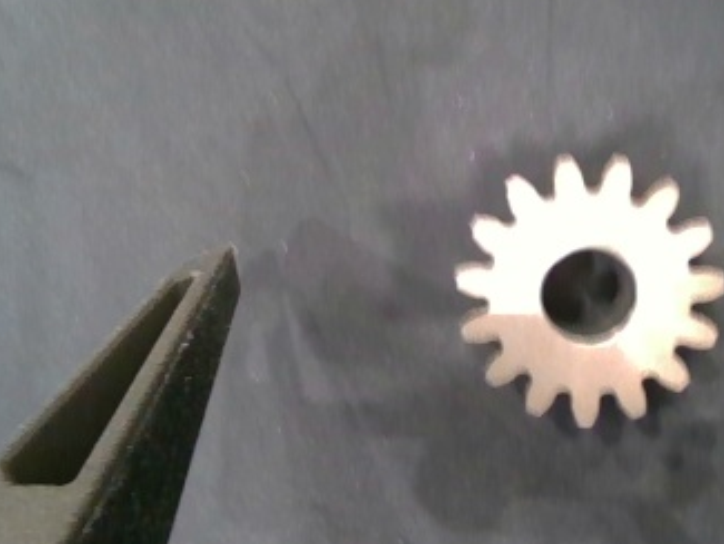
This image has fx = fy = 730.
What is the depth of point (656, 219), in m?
0.114
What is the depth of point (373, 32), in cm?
13.8
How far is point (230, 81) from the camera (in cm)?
14.1
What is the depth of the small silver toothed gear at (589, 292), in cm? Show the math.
Real size ~ 4.1 cm
Opposite edges: (464, 292), (722, 292)
Size in the image = 722 - 464 = 258 px
Distance = focal length * real size / size in the image = 730 * 4.1 / 258 = 11.6 cm
